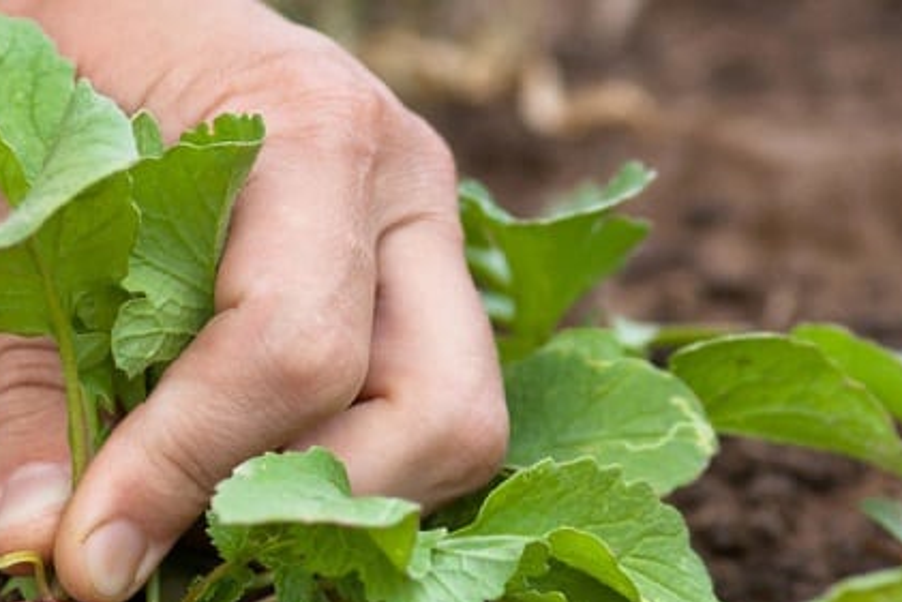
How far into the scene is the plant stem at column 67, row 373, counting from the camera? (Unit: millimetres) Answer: Close to 493 millimetres.
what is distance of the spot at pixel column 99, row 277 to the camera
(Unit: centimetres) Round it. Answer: Depth: 48 centimetres.
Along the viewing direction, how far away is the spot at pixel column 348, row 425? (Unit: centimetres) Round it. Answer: Somewhere near 49 centimetres.
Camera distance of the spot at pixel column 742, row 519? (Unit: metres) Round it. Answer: I'd estimate 0.62 metres.
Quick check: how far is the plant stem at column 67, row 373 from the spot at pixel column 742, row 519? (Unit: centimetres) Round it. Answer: The distance is about 19 centimetres.
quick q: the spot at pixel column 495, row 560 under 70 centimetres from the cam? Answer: yes
